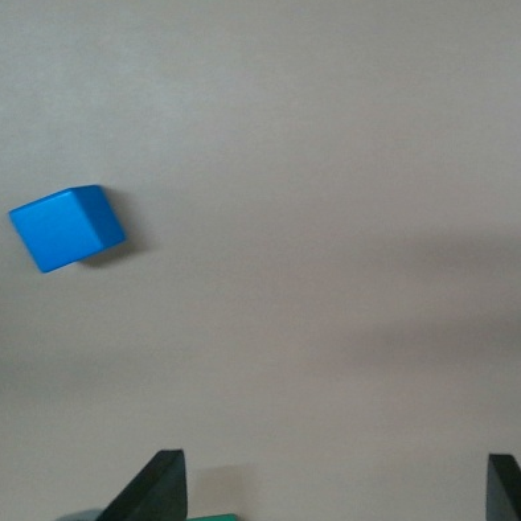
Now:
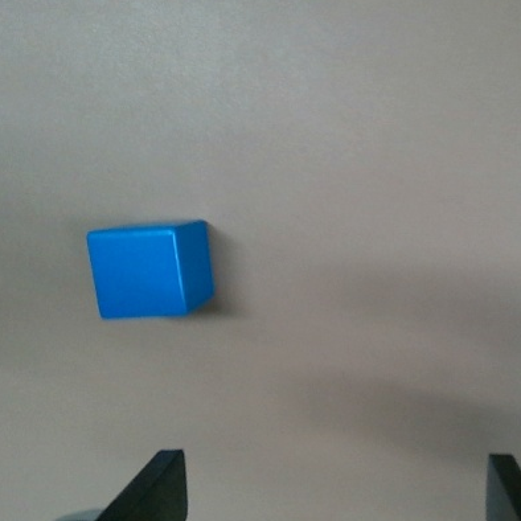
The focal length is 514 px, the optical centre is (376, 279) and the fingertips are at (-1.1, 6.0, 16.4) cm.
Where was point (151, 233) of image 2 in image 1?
[56, 198]
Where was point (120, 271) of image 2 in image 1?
[44, 233]
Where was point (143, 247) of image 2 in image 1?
[54, 211]
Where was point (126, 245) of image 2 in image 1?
[40, 212]
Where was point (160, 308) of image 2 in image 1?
[84, 253]
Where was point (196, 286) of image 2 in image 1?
[108, 233]
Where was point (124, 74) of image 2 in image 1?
out of view
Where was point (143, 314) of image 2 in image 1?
[73, 260]
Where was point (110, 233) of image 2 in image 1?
[26, 207]
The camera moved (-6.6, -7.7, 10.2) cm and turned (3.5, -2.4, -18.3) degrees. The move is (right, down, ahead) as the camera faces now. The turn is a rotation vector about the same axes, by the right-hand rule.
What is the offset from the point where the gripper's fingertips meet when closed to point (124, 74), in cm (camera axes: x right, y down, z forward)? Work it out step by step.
Match in image 1: out of view, so can't triangulate
Estimated depth ≈ 30.1 cm
Right of the camera ≈ -14.9 cm
Down from the camera ≈ -12.2 cm
Offset = (right, down, depth) − fingertips = (-14.9, -12.2, 30.1) − (-1.1, 6.0, 16.4) = (-13.8, -18.2, 13.7) cm
Between the fingers? no
